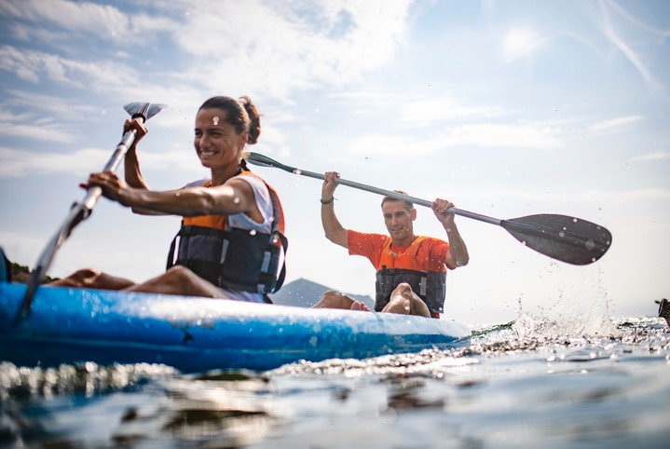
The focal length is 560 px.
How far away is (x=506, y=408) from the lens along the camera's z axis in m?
1.71

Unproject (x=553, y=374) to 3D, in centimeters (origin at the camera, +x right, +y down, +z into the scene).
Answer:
(95, 66, 244)

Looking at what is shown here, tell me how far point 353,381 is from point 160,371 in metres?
0.83

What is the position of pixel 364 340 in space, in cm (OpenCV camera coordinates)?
(18, 69, 334)

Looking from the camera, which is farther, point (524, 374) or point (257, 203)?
point (257, 203)

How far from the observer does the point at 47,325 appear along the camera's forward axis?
2.21m

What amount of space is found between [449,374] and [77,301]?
168cm

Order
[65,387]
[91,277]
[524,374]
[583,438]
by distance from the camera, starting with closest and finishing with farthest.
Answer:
[583,438]
[65,387]
[524,374]
[91,277]

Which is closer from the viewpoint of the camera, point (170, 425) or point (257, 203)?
point (170, 425)

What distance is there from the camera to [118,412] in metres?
1.71

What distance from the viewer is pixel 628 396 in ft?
5.87

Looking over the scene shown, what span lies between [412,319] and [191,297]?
75.8 inches

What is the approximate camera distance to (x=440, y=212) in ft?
17.5

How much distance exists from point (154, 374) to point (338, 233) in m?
3.86

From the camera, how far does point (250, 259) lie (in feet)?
10.4

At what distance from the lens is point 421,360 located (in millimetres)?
3352

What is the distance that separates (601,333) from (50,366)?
5.26 meters

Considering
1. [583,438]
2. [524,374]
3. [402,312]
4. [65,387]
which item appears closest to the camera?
[583,438]

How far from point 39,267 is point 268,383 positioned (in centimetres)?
105

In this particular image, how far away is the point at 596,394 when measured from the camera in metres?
1.86

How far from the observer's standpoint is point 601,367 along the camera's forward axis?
2.63 metres

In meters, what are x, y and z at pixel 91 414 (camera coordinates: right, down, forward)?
(-0.73, 0.57, 1.67)

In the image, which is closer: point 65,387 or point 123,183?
point 65,387
